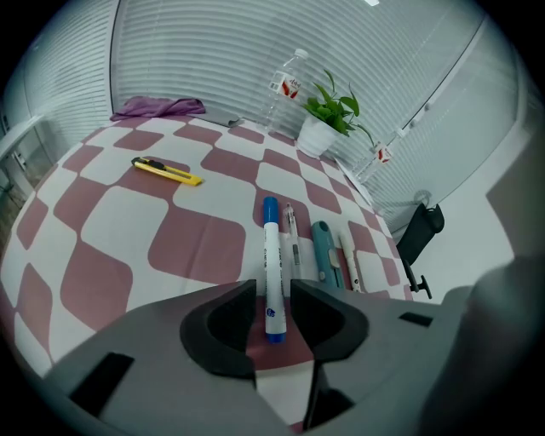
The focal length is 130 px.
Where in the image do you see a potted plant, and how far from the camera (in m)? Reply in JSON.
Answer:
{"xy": [328, 120], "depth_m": 0.250}

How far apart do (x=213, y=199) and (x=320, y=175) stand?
252 mm

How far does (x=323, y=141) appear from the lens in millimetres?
291

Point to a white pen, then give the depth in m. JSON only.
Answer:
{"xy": [349, 260], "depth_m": 0.163}

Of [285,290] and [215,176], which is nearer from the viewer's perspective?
[285,290]

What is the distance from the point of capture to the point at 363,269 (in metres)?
0.176

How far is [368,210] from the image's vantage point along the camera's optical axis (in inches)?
12.34

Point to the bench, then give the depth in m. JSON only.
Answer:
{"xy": [188, 243], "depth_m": 0.103}

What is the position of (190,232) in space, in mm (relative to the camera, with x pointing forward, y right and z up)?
(109, -78, -14)

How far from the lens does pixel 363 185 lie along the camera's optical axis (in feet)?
1.386

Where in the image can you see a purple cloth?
[157, 106]

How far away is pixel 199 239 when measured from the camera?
10.9 cm

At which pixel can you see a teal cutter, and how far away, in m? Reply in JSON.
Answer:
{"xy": [324, 251], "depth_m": 0.146}

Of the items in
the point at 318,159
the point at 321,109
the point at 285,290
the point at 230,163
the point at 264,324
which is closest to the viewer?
the point at 264,324

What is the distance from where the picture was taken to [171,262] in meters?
0.088

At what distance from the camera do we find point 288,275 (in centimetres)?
12.5

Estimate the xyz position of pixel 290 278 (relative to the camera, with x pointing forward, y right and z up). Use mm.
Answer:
(125, 18, -62)

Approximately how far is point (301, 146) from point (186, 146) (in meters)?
0.282

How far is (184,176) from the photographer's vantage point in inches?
5.35

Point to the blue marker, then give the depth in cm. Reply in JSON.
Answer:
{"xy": [271, 265], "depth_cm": 11.5}

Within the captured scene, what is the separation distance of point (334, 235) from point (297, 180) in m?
0.120

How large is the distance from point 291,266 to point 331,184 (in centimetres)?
24.4

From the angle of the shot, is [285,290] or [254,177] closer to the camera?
[285,290]
